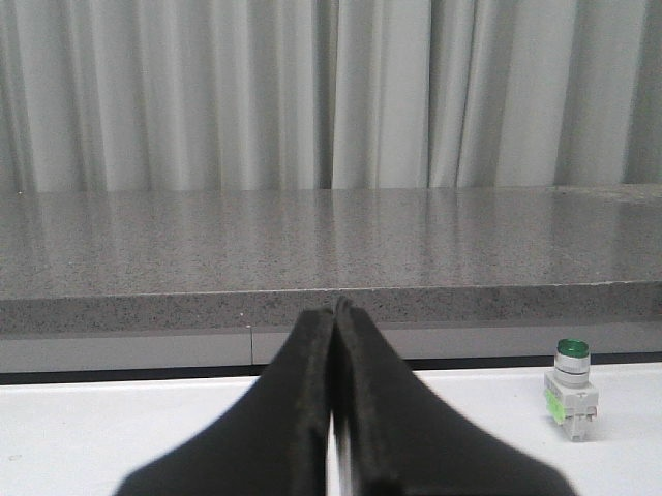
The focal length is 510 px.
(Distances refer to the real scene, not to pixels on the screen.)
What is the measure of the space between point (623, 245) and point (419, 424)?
69.1 centimetres

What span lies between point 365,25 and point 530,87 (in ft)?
1.29

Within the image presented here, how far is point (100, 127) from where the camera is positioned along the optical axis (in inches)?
42.81

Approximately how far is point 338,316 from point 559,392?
0.38m

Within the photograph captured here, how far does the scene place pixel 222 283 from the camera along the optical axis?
537mm

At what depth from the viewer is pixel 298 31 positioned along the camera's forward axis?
3.461 ft

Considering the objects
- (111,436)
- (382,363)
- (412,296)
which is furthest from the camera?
(412,296)

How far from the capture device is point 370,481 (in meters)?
0.06

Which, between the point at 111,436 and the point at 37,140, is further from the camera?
the point at 37,140

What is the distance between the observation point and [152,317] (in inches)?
20.31

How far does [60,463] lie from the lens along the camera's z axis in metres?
0.41

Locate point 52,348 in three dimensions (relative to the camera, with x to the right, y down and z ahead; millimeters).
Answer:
(-287, 127, 525)

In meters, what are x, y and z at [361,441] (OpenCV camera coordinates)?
(0.004, 0.030, 0.070)

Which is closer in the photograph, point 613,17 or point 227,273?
point 227,273

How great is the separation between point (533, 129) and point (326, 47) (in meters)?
0.50

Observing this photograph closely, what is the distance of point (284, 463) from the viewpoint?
0.06 m

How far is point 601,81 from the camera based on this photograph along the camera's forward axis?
1.16 m

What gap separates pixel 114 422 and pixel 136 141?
0.78 metres

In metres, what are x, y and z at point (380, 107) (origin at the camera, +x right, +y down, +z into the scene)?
(0.106, -0.256, 1.112)

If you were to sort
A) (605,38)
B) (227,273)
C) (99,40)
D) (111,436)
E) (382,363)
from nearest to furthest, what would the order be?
(382,363)
(111,436)
(227,273)
(99,40)
(605,38)

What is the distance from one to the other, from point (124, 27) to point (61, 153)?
30.2 cm

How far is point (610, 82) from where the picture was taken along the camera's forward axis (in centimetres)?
114.9
